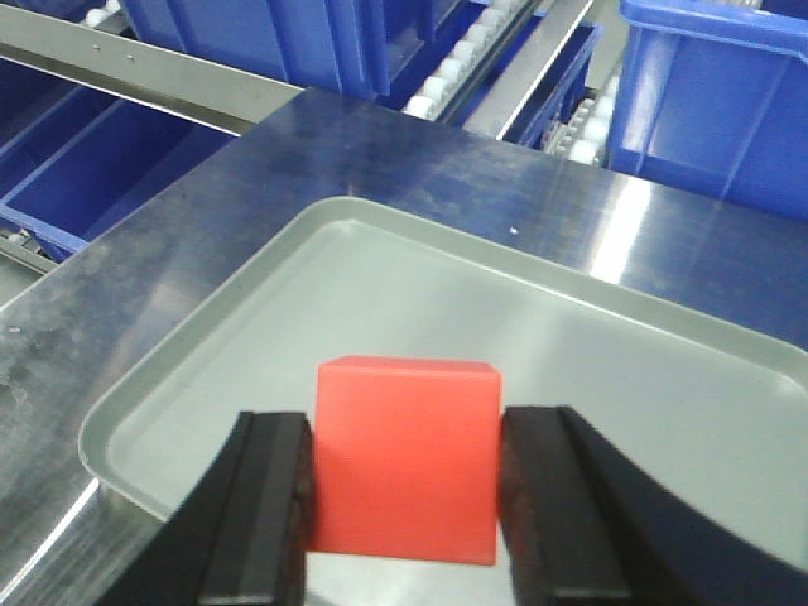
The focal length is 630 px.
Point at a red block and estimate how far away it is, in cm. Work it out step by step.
Pixel: (405, 428)
Opposite edges: (314, 455), (498, 463)
Size in the image = √((498 − 314)² + (463 − 455)²) = 184 px
Actual size ≈ 3.1 cm
Distance from the camera = focal length × actual size / size in the image = 630 × 3.1 / 184 = 10.6 cm
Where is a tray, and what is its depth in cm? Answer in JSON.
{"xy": [700, 397], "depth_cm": 33.2}
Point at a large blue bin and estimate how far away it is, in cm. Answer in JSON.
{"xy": [711, 119], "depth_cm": 43.5}
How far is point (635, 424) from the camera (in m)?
0.322
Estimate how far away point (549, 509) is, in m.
0.086
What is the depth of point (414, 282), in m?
0.394
